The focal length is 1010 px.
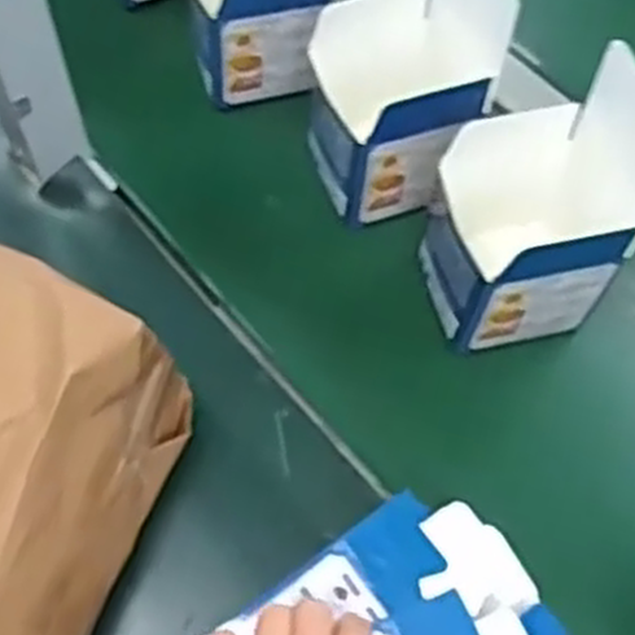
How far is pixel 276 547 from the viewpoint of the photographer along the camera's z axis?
1.903 ft

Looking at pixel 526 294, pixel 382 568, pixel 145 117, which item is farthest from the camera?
pixel 145 117

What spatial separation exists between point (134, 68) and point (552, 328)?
0.353 m

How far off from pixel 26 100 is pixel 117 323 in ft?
0.615

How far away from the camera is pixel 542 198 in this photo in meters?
0.617

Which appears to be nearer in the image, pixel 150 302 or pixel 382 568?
pixel 382 568

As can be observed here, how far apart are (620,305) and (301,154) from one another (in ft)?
0.759

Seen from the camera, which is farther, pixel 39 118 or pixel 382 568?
pixel 39 118

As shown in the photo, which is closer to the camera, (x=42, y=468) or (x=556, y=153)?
(x=42, y=468)

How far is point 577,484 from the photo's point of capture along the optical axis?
0.601m

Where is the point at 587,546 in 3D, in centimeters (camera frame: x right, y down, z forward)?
(14.9, 12.6, 59.1)

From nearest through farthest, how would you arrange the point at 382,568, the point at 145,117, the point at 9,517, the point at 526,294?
1. the point at 9,517
2. the point at 382,568
3. the point at 526,294
4. the point at 145,117

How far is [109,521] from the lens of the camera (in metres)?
0.515

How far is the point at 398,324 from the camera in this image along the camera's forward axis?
64.5cm

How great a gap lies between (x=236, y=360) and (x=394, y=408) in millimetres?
100

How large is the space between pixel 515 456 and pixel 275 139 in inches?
10.55

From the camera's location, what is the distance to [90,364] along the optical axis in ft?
1.556

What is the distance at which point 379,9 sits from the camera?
62.0 centimetres

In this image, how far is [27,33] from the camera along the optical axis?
21.63 inches

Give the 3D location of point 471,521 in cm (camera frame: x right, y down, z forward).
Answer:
(7.7, 10.3, 53.6)

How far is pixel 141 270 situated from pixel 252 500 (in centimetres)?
17.1

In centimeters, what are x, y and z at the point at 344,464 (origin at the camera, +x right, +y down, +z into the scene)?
(1.5, 8.5, 59.9)

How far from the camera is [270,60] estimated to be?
0.669 meters
